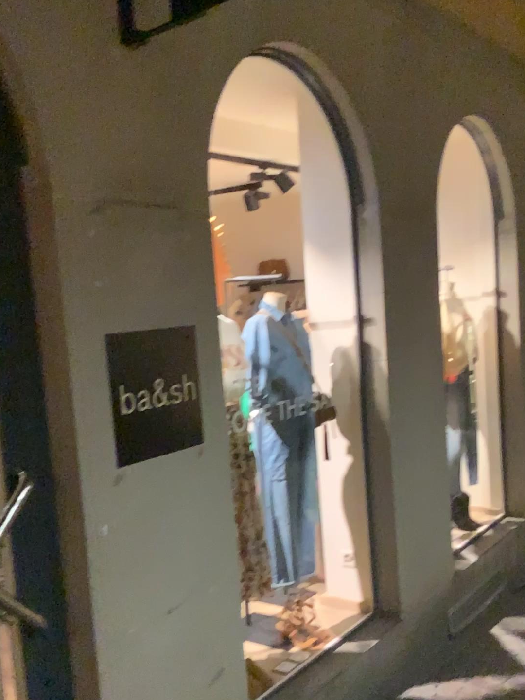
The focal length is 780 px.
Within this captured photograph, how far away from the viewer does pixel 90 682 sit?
2204 millimetres

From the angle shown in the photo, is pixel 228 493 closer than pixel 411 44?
Yes

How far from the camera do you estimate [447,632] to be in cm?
430

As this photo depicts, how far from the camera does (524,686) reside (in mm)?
3578

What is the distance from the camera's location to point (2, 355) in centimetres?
215

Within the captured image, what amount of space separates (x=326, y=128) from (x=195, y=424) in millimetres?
1756

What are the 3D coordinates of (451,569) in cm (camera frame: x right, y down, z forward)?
(110, 128, 449)

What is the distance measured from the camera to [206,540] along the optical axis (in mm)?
2629

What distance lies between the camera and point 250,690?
318 centimetres

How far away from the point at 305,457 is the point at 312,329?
2.27 feet

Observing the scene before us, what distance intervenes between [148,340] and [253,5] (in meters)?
1.36

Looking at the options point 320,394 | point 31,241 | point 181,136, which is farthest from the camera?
point 320,394

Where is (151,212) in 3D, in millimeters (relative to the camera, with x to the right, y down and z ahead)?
(-347, -431, 2449)

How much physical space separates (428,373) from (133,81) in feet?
7.50

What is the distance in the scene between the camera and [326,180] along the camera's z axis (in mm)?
3777

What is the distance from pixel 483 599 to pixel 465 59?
10.6 feet

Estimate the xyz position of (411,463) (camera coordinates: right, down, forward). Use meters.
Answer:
(0.75, 0.58, 3.94)

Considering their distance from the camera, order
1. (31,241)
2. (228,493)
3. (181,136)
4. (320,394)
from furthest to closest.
(320,394)
(228,493)
(181,136)
(31,241)

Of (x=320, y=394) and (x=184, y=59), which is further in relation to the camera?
(x=320, y=394)

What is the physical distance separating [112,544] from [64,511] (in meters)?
0.18

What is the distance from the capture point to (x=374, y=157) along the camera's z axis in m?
3.70

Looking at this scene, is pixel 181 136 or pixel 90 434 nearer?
pixel 90 434

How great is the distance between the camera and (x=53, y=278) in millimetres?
2139
